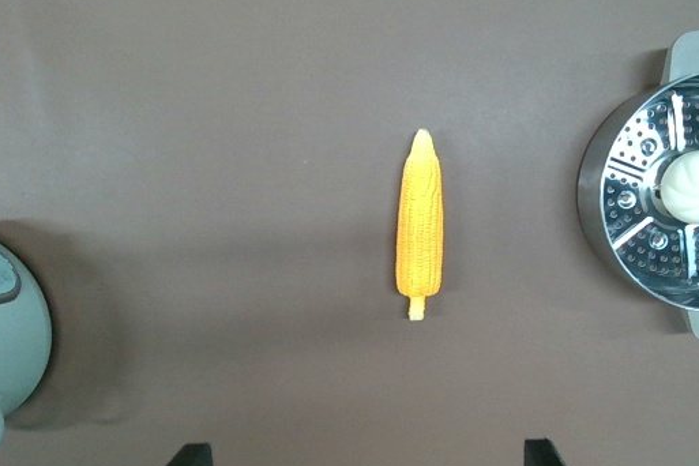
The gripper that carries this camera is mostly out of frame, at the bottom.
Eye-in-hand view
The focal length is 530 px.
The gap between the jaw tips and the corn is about 40.8cm.
